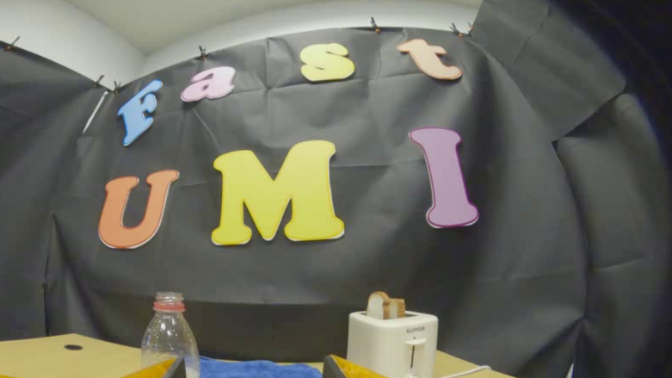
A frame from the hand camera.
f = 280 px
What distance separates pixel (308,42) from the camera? 108.8cm
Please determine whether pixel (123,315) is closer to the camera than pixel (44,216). yes
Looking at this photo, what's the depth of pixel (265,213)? 72.8cm
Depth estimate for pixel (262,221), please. 71.9cm
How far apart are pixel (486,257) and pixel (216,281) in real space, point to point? 71.9cm
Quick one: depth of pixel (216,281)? 65.1cm
